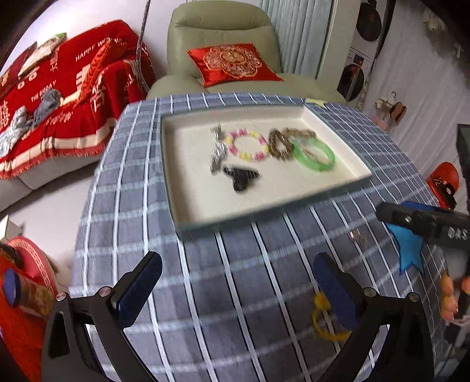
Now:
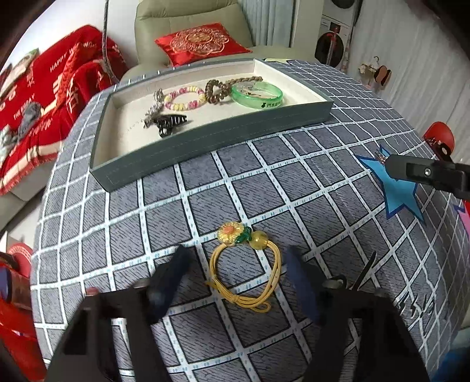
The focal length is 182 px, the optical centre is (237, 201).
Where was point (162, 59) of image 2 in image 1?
[192, 72]
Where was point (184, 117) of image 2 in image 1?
[256, 173]
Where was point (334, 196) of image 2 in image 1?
[368, 260]
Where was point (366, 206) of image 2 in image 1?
[387, 266]
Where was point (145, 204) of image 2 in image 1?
[230, 263]
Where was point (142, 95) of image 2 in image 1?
[196, 124]
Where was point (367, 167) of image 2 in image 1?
[390, 232]
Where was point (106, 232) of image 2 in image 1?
[188, 288]
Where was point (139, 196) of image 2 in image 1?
[222, 254]
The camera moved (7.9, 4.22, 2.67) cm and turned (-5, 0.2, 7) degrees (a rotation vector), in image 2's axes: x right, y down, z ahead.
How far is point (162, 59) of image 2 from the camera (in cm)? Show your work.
Match in image 1: (192, 72)
Lens distortion: too large to triangulate
Depth by eye ≈ 74.4 cm
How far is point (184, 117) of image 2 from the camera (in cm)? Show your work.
Match in image 1: (256, 173)
Lens distortion: too large to triangulate
Depth by eye ≈ 18.9 cm
